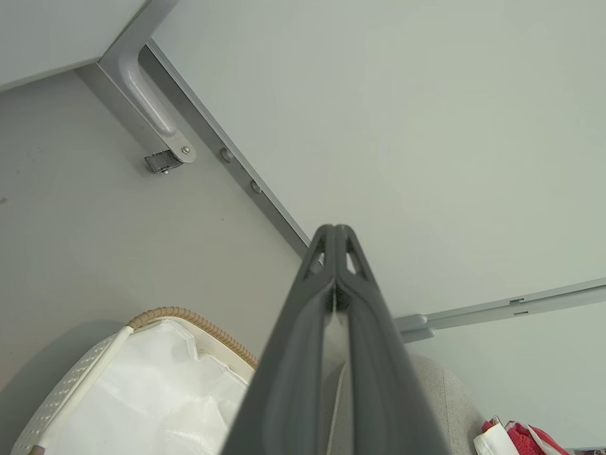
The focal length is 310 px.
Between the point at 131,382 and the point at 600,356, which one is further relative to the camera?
the point at 600,356

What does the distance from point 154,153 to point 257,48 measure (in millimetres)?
269

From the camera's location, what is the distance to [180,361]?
43.6cm

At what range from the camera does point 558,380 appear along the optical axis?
911 millimetres

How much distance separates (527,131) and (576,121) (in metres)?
0.076

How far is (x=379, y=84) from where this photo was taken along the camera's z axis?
1.717 ft

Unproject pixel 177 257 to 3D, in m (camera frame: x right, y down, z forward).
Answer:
(-0.228, 0.054, 0.580)

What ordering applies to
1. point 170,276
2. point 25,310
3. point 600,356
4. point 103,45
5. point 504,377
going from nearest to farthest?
point 25,310, point 103,45, point 170,276, point 600,356, point 504,377

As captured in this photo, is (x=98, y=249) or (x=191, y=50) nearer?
(x=98, y=249)

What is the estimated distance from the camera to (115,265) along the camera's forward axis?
49.3 centimetres

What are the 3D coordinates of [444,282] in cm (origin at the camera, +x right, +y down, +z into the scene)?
(36.8, 14.4, 78.2)

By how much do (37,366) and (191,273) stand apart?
9.94 inches

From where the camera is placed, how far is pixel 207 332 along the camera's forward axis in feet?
1.388

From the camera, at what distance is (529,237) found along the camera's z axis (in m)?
0.639

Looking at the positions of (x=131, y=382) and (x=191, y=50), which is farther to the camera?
(x=191, y=50)

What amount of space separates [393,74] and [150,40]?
45.8 centimetres

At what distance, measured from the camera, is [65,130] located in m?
0.491

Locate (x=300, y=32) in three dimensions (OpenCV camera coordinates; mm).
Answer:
(-3, -328, 505)

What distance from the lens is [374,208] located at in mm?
692

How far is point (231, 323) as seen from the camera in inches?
24.77

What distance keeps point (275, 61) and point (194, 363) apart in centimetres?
50.8

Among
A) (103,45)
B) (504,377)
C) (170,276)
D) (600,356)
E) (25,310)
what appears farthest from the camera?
(504,377)

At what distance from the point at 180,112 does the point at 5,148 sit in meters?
0.334
